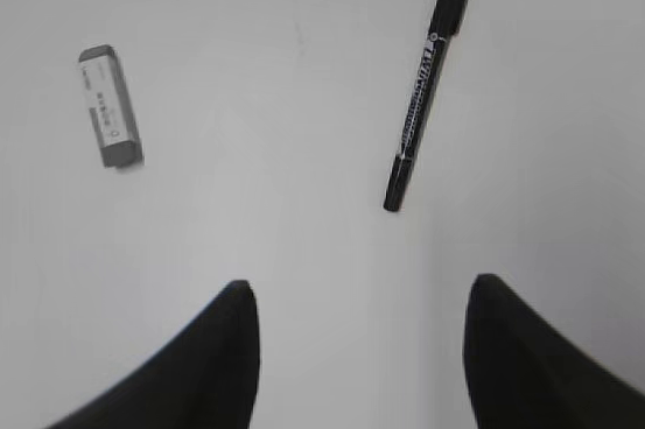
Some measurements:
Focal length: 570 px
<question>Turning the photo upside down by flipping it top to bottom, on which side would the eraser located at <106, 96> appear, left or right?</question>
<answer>left</answer>
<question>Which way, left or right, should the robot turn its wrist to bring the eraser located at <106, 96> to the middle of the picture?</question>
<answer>left</answer>
